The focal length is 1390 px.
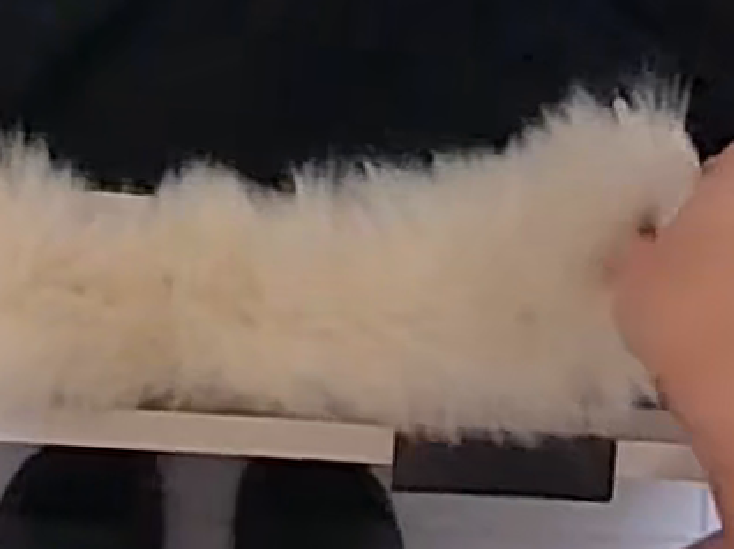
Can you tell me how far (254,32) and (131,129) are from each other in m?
0.075

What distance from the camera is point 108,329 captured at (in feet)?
1.990

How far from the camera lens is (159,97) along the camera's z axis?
65.1cm

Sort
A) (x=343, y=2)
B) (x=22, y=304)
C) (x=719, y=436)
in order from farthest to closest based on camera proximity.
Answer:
(x=343, y=2) → (x=22, y=304) → (x=719, y=436)

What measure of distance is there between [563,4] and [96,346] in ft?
0.938

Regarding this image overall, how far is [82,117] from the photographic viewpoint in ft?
2.102

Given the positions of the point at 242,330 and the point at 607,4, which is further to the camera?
the point at 607,4

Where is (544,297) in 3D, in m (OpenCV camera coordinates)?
(0.074, 0.010, 0.587)

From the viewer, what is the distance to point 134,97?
0.648 m

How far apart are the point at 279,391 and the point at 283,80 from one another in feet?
0.478

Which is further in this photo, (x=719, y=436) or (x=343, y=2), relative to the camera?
(x=343, y=2)

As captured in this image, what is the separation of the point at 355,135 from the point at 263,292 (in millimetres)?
90

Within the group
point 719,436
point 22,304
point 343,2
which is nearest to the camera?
point 719,436

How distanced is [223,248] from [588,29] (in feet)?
0.703

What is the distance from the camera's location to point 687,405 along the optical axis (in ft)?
1.664

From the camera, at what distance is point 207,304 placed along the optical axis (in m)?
0.631

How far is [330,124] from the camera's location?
65.9 centimetres

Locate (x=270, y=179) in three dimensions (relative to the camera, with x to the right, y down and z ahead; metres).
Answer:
(-0.044, -0.044, 0.647)

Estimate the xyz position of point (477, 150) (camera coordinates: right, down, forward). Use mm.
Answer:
(50, -56, 646)

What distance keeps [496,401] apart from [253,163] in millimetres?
157

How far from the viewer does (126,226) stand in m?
0.619

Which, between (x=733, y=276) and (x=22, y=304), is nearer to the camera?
(x=733, y=276)

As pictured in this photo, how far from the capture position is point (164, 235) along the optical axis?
0.633m
